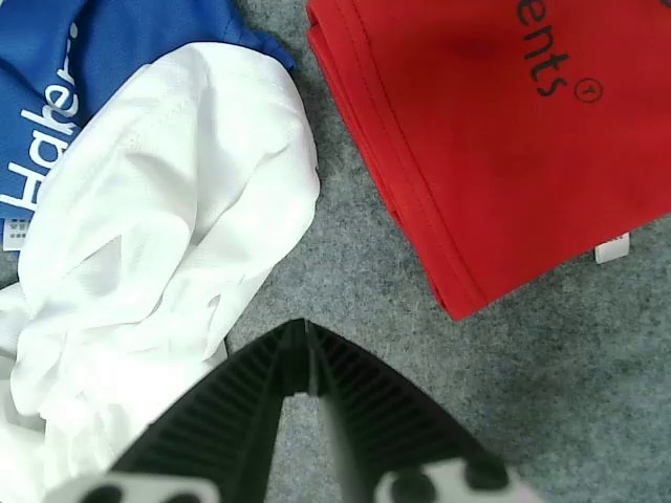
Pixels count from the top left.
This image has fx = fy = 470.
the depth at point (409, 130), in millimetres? approximately 206 millimetres
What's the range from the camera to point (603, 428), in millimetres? approximately 250 millimetres
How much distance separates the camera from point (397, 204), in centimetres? approximately 21.3 centimetres
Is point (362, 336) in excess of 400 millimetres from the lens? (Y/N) N
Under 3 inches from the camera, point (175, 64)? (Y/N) N
